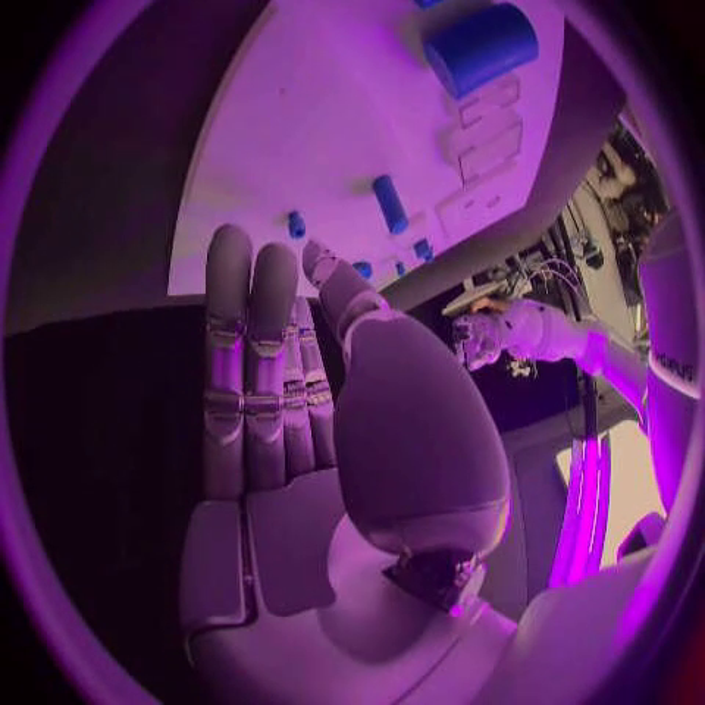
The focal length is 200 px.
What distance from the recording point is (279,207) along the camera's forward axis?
0.423ft

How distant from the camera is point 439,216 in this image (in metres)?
0.220

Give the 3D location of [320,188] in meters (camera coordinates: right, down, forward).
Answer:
(-0.020, -0.098, 0.129)

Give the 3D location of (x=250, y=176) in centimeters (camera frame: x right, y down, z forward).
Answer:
(-6.0, -8.7, 9.6)

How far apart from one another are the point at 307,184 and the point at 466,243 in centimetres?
36.0

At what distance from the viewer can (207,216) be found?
0.342ft

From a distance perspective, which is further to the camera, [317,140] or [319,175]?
[319,175]

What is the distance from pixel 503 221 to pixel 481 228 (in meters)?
0.065

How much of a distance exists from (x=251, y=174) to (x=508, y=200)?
34.9 cm

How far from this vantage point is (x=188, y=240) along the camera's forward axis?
0.368 feet

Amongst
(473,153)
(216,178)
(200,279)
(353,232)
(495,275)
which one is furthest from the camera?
(495,275)

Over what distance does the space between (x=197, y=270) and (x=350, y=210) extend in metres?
0.149

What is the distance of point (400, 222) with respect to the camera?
0.130 m

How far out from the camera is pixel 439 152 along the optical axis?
0.127 metres

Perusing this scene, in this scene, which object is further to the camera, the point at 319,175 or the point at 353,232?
the point at 353,232

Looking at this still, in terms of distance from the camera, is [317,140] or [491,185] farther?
[491,185]

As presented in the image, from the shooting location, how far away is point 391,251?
0.918ft

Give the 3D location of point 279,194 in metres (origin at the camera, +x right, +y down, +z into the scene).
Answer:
(-0.048, -0.089, 0.118)

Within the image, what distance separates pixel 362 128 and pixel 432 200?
13.0 cm

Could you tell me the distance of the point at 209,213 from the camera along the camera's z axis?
4.05 inches

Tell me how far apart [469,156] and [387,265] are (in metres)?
0.210

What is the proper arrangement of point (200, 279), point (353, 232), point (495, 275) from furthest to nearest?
point (495, 275), point (353, 232), point (200, 279)

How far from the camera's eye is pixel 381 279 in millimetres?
378
